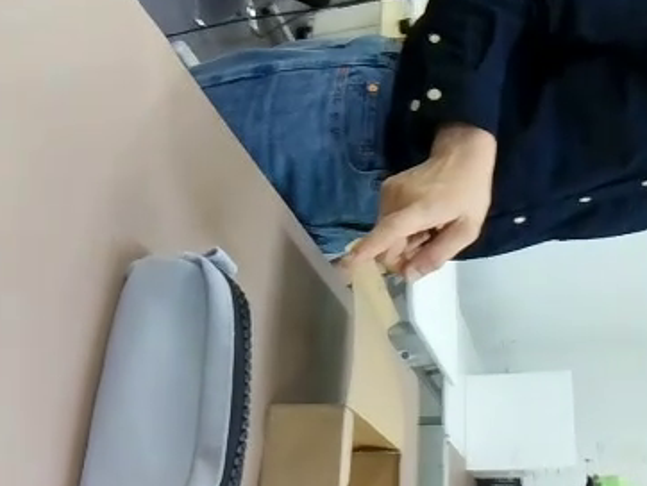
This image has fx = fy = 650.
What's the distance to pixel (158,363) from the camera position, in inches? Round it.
Approximately 16 inches

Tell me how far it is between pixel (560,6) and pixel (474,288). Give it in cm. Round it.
Approximately 253 centimetres

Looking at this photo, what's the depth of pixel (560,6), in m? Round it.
Approximately 0.68 metres

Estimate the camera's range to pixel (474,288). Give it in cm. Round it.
Approximately 312 centimetres

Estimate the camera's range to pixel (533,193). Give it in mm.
Approximately 784 millimetres

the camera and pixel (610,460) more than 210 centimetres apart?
Yes

